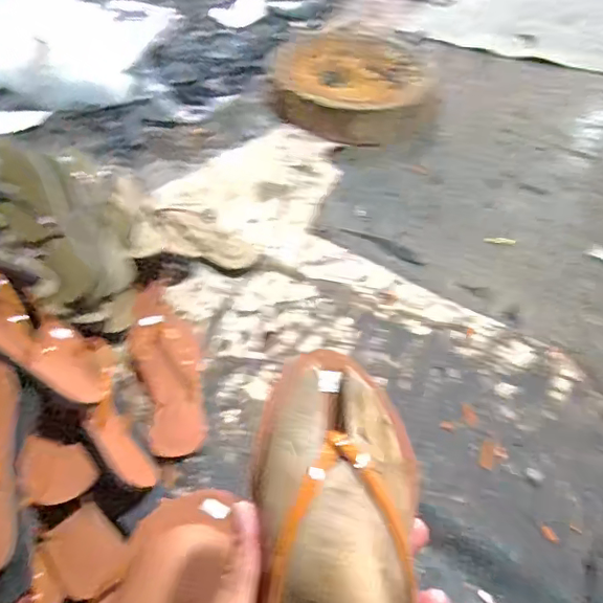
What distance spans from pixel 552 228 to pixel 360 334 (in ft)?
1.41

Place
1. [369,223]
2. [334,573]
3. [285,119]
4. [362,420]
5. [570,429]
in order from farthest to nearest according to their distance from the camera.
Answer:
[285,119], [369,223], [570,429], [362,420], [334,573]

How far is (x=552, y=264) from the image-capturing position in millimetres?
963

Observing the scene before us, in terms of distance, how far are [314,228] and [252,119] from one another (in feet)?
1.36

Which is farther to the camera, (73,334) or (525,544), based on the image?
(73,334)

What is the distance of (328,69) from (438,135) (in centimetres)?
30.9

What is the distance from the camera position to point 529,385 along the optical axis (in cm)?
77.9

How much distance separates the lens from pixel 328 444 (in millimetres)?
308

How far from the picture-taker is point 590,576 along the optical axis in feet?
2.02

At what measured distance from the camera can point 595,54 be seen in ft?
4.95

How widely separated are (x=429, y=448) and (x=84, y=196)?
1.882ft

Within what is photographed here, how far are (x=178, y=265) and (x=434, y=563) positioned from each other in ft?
1.85

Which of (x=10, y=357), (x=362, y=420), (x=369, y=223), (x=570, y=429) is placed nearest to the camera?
(x=362, y=420)

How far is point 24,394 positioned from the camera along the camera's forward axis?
1.968 ft

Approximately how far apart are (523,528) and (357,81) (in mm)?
977

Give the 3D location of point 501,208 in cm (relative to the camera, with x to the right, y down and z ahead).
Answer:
(37.0, -17.1, 107.4)

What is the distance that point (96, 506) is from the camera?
2.046ft

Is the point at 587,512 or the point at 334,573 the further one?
the point at 587,512

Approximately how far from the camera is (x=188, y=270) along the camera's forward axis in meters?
0.92

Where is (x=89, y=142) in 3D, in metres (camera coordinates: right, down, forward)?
(-0.454, -0.340, 1.246)

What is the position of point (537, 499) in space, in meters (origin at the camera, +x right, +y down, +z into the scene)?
(0.273, 0.230, 0.673)

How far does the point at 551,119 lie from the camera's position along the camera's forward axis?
4.024ft

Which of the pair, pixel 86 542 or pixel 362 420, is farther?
pixel 86 542
